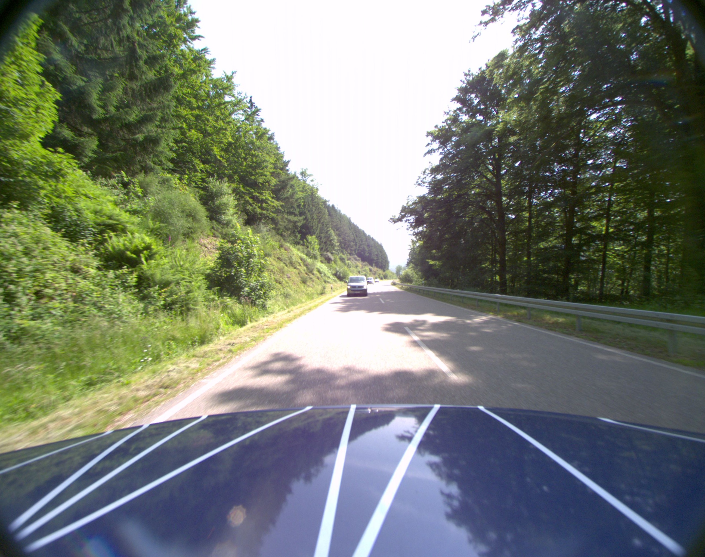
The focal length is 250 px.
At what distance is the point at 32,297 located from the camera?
5096 millimetres

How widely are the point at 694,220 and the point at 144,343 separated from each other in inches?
846

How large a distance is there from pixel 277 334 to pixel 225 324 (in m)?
2.48

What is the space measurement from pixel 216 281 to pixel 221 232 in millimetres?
12609

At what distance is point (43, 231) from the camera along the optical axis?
21.7 ft

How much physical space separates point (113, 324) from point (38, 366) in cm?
168

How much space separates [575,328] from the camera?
7.25 m

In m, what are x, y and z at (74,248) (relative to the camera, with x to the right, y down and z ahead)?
(-8.20, -0.96, 7.28)

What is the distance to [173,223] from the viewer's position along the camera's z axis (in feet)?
39.2

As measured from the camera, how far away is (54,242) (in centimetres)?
616

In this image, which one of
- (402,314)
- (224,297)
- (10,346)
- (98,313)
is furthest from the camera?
(402,314)

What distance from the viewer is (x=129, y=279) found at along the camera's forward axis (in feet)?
24.8

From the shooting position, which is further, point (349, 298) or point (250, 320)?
point (349, 298)

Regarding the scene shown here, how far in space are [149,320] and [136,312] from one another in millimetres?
743

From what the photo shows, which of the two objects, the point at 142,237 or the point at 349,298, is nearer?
the point at 142,237

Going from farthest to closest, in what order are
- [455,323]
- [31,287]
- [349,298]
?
[349,298] > [455,323] > [31,287]

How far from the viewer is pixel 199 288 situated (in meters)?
8.86

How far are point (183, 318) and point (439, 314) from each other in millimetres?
9750

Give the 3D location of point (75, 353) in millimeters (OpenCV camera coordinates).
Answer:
(-5233, 1353, 4655)

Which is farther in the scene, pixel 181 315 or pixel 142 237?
pixel 142 237

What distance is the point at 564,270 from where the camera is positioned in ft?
76.6

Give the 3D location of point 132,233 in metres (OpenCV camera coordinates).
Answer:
(-7.81, -1.69, 8.72)

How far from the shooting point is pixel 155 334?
21.1 feet
